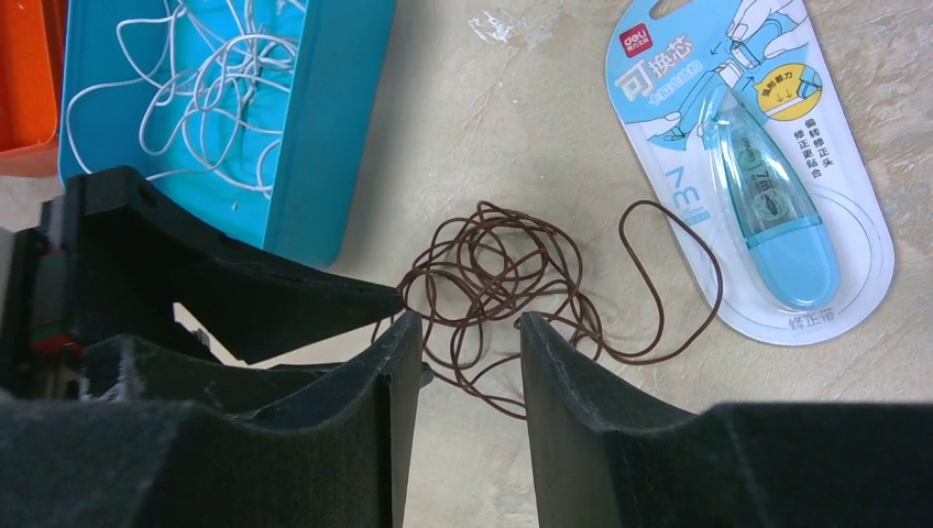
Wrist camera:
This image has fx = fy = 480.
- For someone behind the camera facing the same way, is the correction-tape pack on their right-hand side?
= yes
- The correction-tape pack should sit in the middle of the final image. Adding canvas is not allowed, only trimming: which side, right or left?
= left
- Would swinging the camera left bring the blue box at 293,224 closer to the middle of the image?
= yes
